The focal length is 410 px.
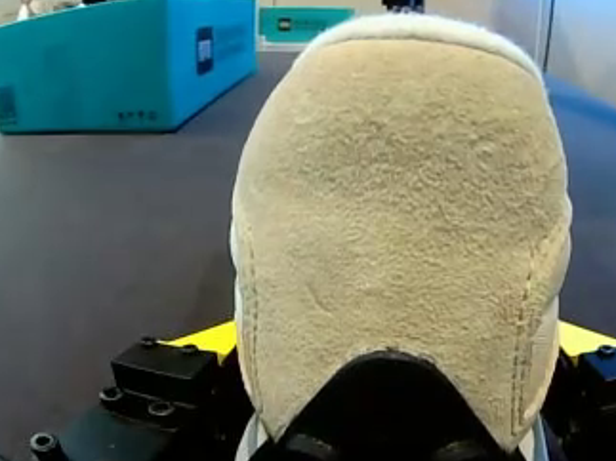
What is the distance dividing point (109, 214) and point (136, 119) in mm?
182

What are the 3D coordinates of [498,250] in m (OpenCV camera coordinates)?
(0.031, 0.004, 0.061)

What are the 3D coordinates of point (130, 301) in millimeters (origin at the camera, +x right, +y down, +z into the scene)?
(-87, 36, 181)

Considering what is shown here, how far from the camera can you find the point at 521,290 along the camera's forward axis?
6.1cm

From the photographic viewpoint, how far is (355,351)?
0.218 ft

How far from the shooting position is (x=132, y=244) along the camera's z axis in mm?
223

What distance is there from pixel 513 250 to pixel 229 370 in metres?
0.067

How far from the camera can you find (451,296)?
6.2cm

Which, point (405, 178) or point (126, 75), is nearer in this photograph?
point (405, 178)

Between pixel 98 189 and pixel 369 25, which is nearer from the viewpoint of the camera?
pixel 369 25

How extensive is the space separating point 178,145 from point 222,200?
0.129 metres

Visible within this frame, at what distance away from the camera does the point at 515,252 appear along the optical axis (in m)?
0.061

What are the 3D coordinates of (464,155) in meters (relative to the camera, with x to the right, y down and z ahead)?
(0.024, -0.012, 0.059)

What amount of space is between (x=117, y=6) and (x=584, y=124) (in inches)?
22.58

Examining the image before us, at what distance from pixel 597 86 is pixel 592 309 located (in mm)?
2358

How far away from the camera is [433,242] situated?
6.2 cm

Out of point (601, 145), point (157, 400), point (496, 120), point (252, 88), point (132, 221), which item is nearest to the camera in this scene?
point (496, 120)

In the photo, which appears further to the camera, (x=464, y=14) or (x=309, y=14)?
(x=464, y=14)

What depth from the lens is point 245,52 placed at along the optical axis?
0.611m

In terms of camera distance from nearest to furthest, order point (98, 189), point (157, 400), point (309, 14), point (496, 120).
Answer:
point (496, 120) < point (157, 400) < point (98, 189) < point (309, 14)

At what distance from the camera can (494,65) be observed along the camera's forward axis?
5.5cm

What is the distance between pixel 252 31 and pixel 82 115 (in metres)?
0.356

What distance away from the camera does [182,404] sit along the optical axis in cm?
7.6
